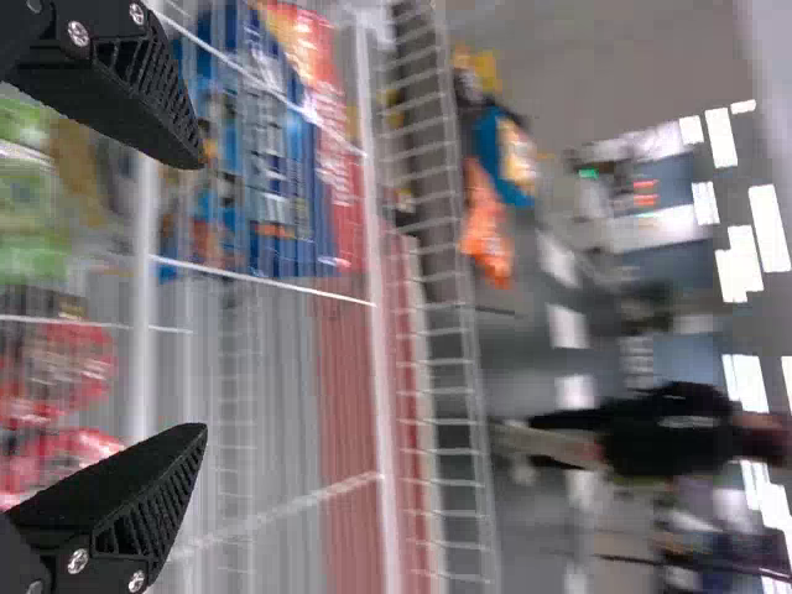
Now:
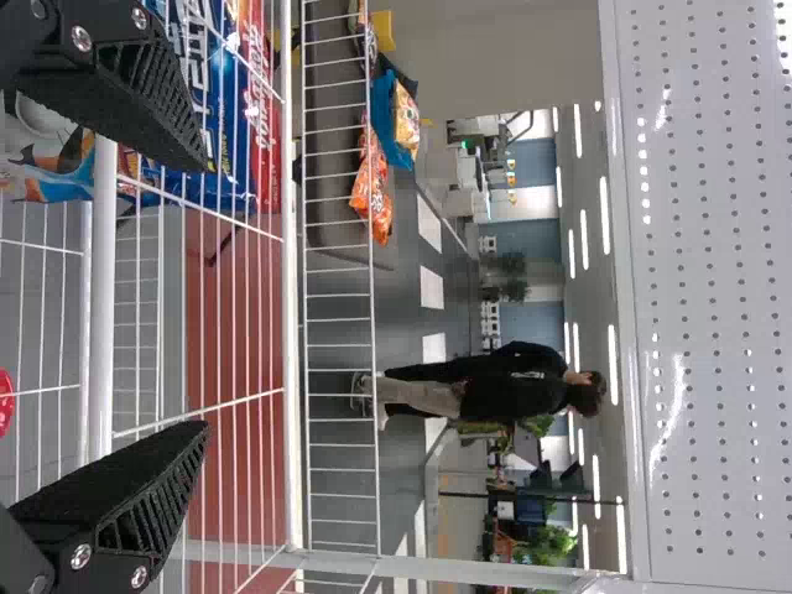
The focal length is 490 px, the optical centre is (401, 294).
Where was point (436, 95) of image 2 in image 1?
[546, 128]
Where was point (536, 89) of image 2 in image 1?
[660, 102]
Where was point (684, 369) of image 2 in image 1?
out of view
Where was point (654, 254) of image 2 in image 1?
out of view
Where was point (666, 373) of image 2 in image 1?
out of view
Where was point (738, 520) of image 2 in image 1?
out of view
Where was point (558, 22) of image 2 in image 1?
[679, 24]
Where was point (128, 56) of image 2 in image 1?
on the gripper
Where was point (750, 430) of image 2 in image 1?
out of view
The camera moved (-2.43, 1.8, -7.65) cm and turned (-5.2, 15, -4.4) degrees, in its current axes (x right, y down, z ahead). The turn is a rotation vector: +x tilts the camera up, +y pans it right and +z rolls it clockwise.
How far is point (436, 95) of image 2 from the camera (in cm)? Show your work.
In image 1: (546, 128)
Lens distortion: small
Without the rotation = (546, 128) rotated by (5.2, -15, 4.4) degrees = (430, 92)
Disparity in x = 430 - 436 = -6 px, too small to triangulate
Depth ≈ 206.8 cm
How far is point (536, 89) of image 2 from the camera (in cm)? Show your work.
In image 1: (660, 102)
Lens distortion: small
Without the rotation = (660, 102) rotated by (5.2, -15, 4.4) degrees = (533, 86)
Disparity in x = 533 - 536 = -3 px, too small to triangulate
Depth ≈ 202.0 cm
